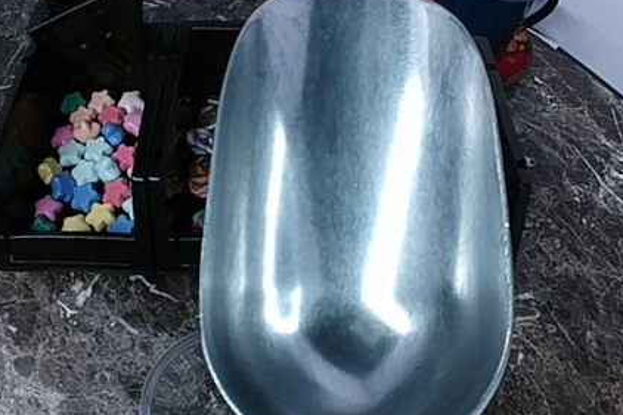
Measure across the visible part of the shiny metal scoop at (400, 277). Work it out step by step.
Real size ≈ 6.2 cm
Edges: (201, 277), (511, 277)
Apparent size = 511 - 201 = 310 px
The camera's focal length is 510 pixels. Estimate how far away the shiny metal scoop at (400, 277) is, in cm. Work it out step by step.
Distance from the camera = focal length * real size / apparent size = 510 * 6.2 / 310 = 10.2 cm
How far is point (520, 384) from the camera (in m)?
0.333
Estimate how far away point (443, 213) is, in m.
0.111
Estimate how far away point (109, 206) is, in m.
0.328
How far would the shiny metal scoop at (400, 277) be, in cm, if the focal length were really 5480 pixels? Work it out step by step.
Distance from the camera = focal length * real size / apparent size = 5480 * 6.2 / 310 = 109.6 cm
